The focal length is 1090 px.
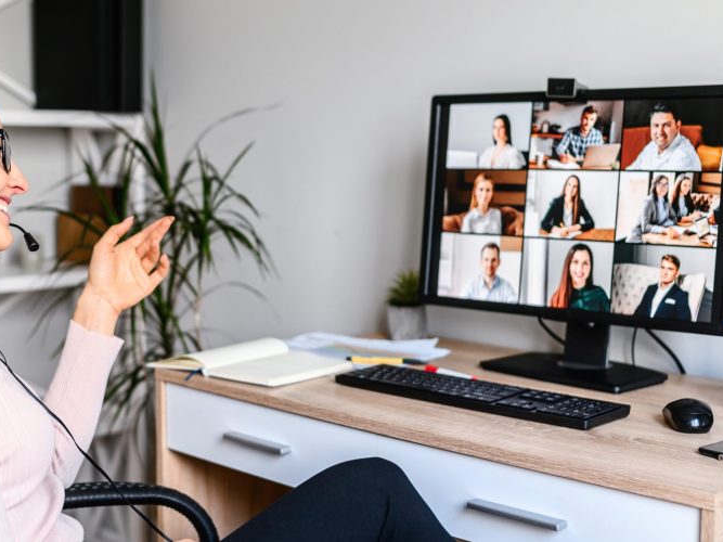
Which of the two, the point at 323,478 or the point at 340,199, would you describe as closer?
the point at 323,478

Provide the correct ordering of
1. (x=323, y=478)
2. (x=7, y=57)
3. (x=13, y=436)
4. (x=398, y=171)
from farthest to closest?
(x=7, y=57) > (x=398, y=171) > (x=323, y=478) > (x=13, y=436)

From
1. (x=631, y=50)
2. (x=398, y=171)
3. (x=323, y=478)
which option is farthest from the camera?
(x=398, y=171)

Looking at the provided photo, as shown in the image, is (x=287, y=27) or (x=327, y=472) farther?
(x=287, y=27)

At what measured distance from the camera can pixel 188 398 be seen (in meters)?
1.85

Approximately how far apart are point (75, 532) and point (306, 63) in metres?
1.39

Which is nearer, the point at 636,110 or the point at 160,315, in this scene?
the point at 636,110

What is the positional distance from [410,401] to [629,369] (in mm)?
439

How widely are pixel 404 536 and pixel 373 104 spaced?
1136mm

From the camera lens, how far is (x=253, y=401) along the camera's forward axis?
1.72m

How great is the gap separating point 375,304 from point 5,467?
4.09 ft

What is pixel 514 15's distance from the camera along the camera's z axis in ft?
6.91

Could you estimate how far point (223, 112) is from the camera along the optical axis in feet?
8.82

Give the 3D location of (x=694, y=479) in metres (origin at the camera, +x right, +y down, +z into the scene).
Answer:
(0.38, 0.24, 1.26)

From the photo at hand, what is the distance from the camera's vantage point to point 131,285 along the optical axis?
1552mm

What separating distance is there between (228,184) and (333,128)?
0.39m

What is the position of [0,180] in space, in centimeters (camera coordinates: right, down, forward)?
(-44, -11, 131)

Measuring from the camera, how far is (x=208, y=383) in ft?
5.90

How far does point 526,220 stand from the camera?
1886 millimetres

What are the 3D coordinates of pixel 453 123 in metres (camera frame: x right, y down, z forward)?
(0.17, -0.27, 1.98)

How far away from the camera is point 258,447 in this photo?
173cm

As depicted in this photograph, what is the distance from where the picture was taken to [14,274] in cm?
271

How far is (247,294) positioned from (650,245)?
121 centimetres
